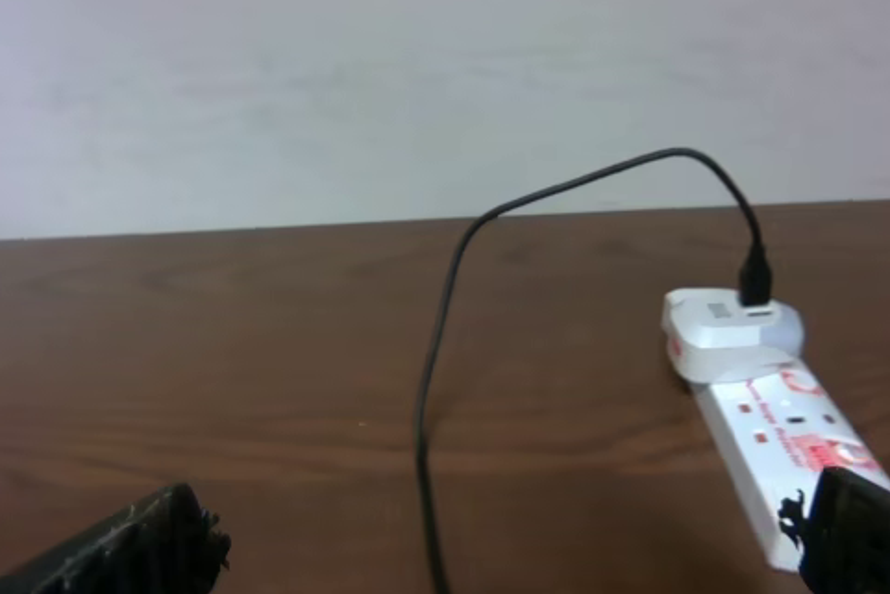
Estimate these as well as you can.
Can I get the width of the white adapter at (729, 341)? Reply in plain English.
It measures about 5.2 cm.

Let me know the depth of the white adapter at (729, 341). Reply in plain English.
Roughly 32.3 cm.

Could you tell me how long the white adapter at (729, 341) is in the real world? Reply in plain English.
Roughly 7.2 cm.

